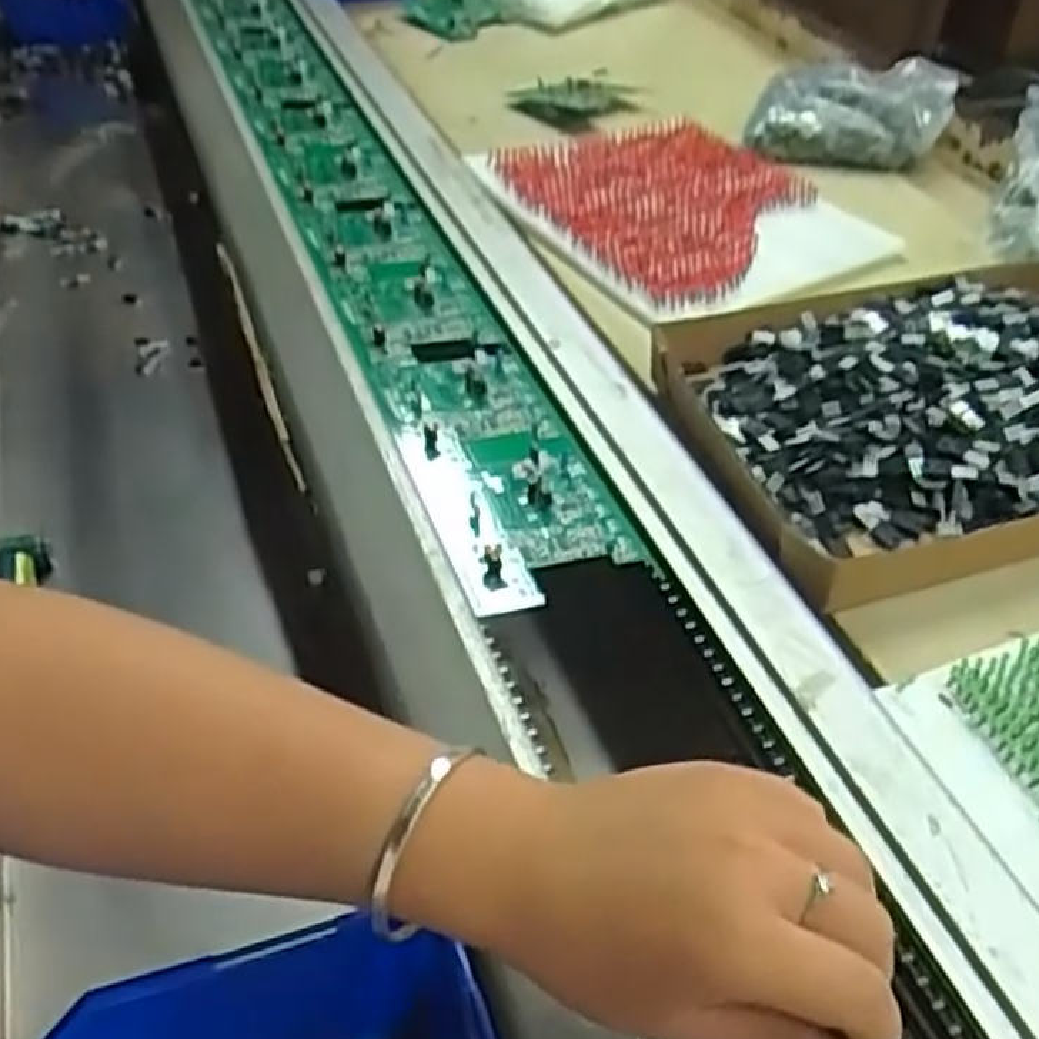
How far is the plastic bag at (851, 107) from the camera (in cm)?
95.1
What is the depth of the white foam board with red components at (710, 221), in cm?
85.0
